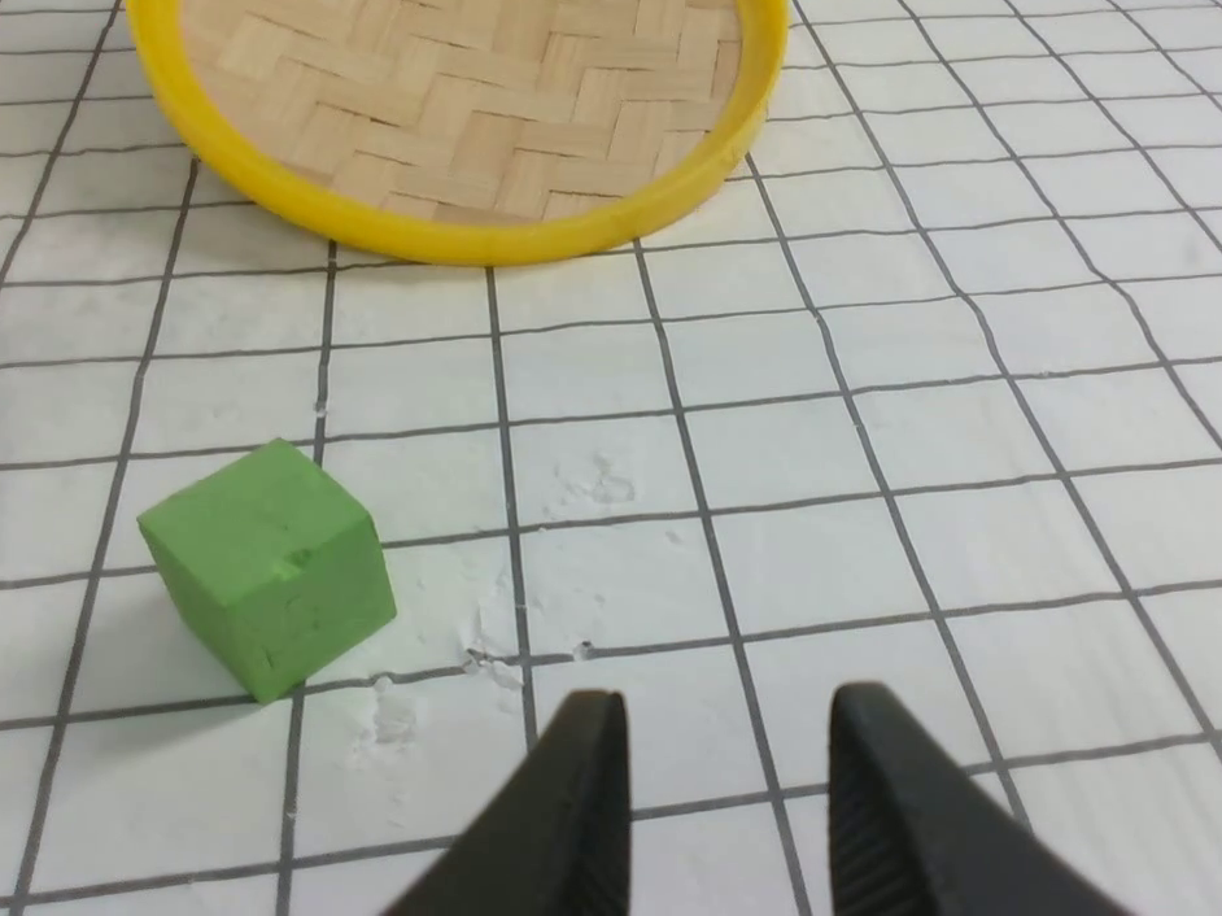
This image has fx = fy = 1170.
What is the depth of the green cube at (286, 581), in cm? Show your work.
Actual span: about 4.7 cm
Edge pixels: (214, 474), (337, 657)
Span in the image = sqrt((337 - 214)^2 + (657 - 474)^2) = 220 px
Depth = focal length * actual span / span in the image = 1170 * 4.7 / 220 = 25.0 cm
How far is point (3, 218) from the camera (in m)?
0.38
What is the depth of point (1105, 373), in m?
0.34
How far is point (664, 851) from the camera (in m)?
0.23
